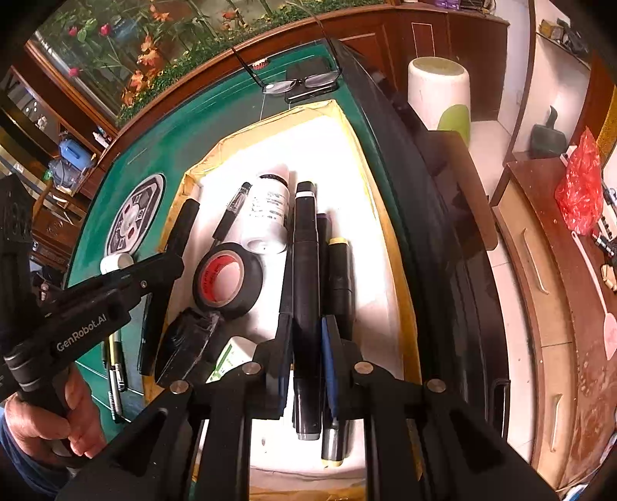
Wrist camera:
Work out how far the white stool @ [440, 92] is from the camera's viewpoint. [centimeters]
66.0 cm
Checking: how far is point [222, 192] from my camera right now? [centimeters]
23.8 cm
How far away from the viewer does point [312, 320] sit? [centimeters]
12.0 cm
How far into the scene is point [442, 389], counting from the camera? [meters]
0.061 m
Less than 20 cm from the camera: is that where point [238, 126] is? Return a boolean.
False
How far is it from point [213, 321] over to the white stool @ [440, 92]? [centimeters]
106.0 cm
